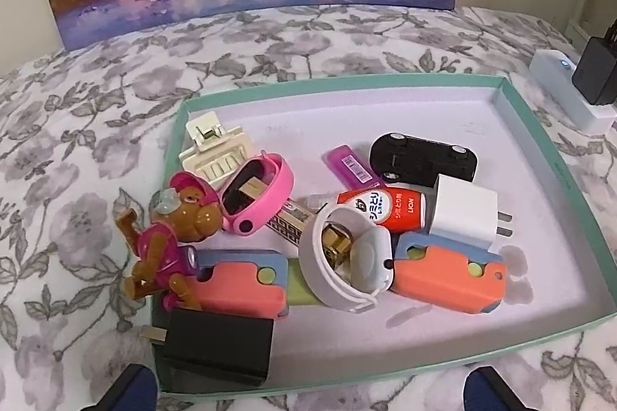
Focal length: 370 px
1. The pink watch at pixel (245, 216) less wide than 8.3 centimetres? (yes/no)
Yes.
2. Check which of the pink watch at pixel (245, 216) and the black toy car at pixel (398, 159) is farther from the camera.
black toy car
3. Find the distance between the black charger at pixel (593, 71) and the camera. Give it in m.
0.248
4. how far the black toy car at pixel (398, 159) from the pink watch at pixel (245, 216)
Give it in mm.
114
